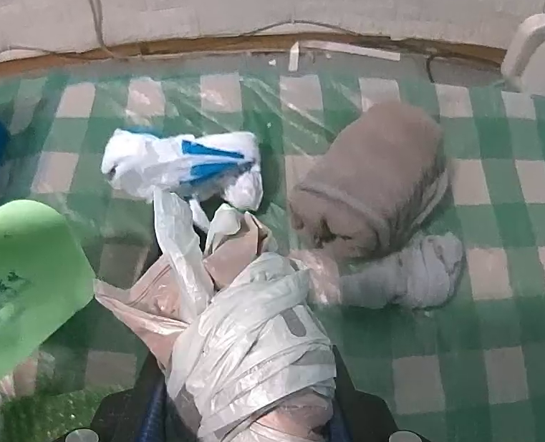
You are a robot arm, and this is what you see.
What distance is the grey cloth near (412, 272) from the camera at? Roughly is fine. Close to 24 centimeters.
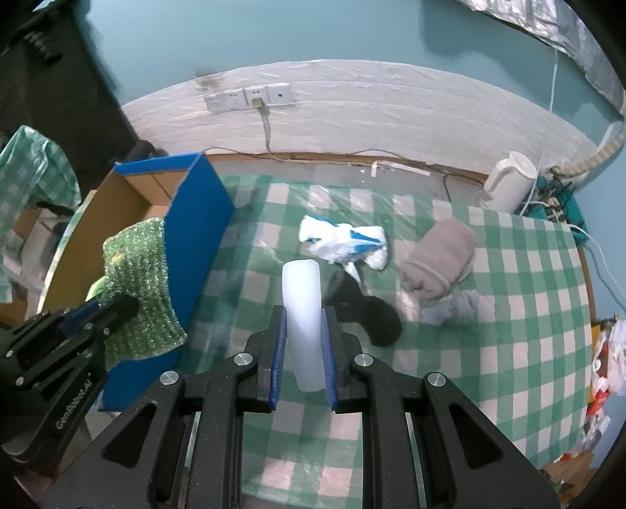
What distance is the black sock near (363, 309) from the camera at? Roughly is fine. Close to 24 centimeters.
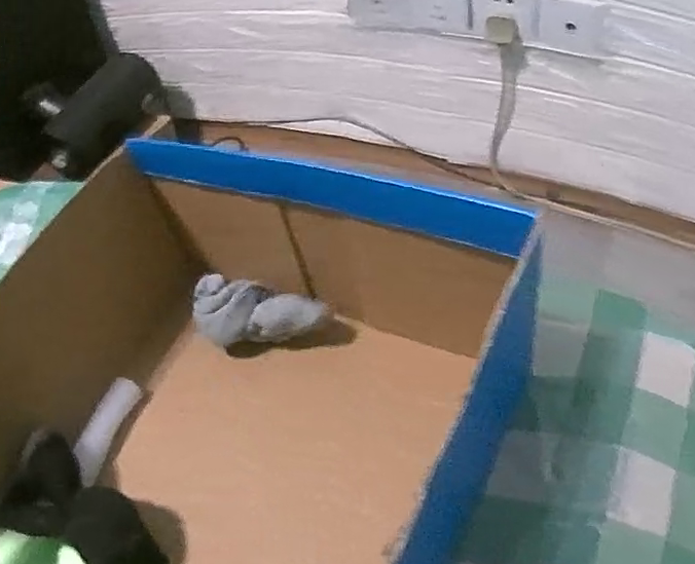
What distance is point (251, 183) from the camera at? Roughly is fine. Close to 30 centimeters.
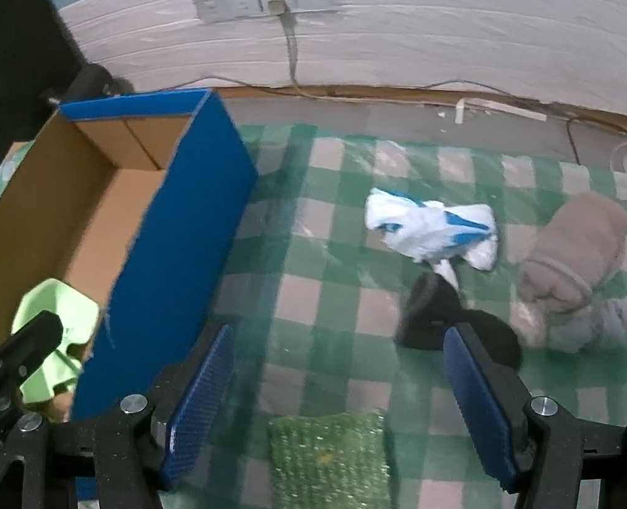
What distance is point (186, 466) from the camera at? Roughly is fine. Close to 8 centimeters.
